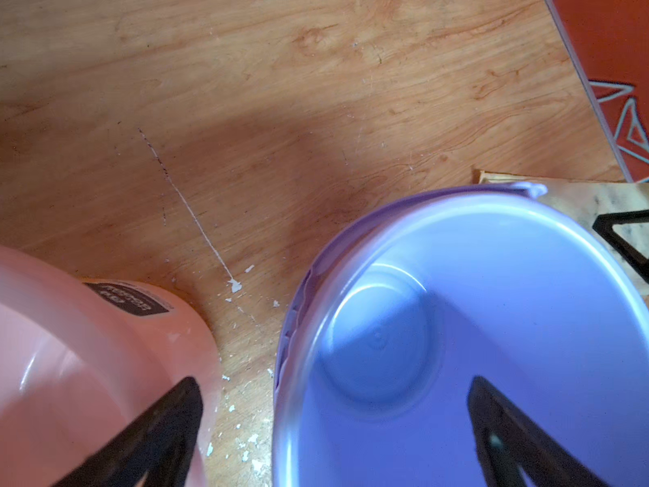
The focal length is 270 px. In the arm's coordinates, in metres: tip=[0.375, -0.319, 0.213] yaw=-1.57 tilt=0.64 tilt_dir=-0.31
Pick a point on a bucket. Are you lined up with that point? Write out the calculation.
Bucket: at (75, 328)
Where the gripper would land if lowered vertically: (291, 314)
Error right in the image ≈ -0.088 m
Error up in the image ≈ 0.020 m (as if seen from straight overhead; perspective puts the point's pixel below the landing spot)
Image right, in the arm's axes = (cos(yaw), sin(yaw)) = (cos(-1.57), sin(-1.57)) = (0.001, -1.000)
Image up, in the arm's axes = (-sin(yaw), cos(yaw)) = (1.000, 0.001)
Move = error right * image right + error up * image up = -0.088 * (0.001, -1.000) + 0.020 * (1.000, 0.001) = (0.020, 0.088) m
Target = tip + move = (0.375, -0.319) + (0.020, 0.088) = (0.395, -0.231) m
Distance to move = sqrt(0.020^2 + 0.088^2) = 0.090 m
Lined up (within 0.02 m)? 0.090 >= 0.02, so no
